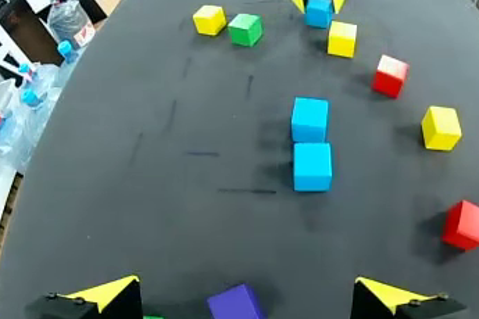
> Should a centred tool travel towards or away from the left side of the frame to grab the yellow cube @ 443,133?
away from
> Someone sharing the camera's viewpoint is told to glance toward the yellow cube @ 443,133. With 12 o'clock straight ahead, should they glance nearer 9 o'clock or 3 o'clock?
3 o'clock
> Turn this picture upside down. Is the red cube @ 468,218 then on the left or right of the green cube @ 246,29?
left
> If the camera may only move in a straight line, which of the green cube @ 246,29 or the red cube @ 468,218 is the shorter trip to bump?
the red cube
> Suppose the red cube @ 468,218 and the green cube @ 246,29 switched positions. On which side of the green cube @ 246,29 would the red cube @ 468,218 then be, left or right?
left
> If the photo is revealed on screen with a downward wipe, which of the red cube @ 468,218 or the yellow cube @ 443,133 shows up first?
the yellow cube
